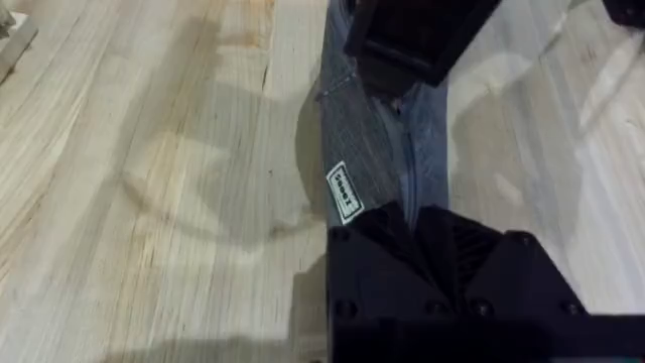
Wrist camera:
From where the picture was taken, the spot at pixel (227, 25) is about 34.4 centimeters away.
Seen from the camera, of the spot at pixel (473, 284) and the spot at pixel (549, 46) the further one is the spot at pixel (549, 46).
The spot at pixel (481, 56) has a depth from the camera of 36.7 centimeters.
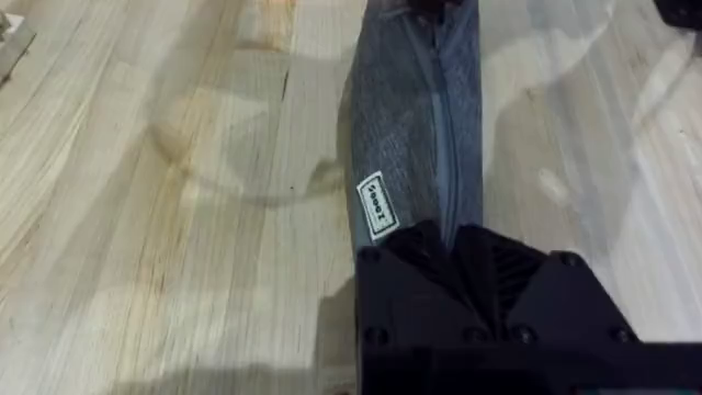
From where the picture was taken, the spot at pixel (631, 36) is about 40.2 centimeters away.
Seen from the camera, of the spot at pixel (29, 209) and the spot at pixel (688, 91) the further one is the spot at pixel (688, 91).
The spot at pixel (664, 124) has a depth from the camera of 35.3 centimeters.
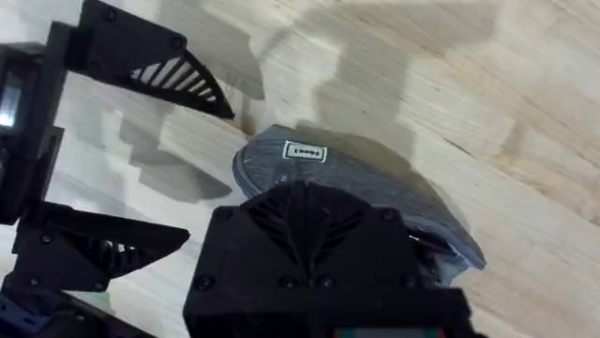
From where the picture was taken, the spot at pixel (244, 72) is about 32.0 centimeters away.
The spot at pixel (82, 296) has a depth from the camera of 41.6 centimeters.
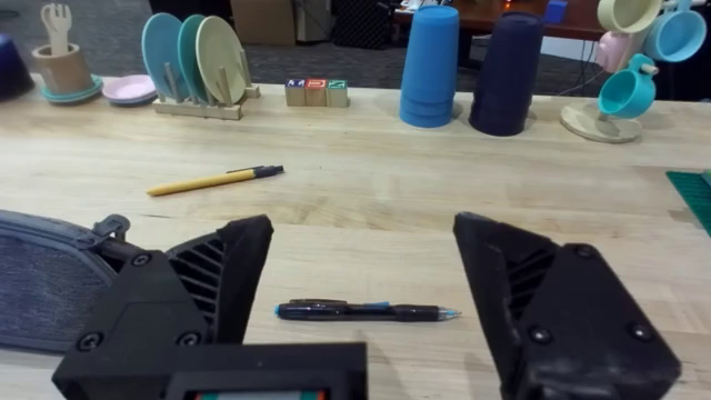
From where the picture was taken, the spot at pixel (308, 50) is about 306.9 centimeters away.
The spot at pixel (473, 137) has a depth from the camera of 53.3 centimeters.
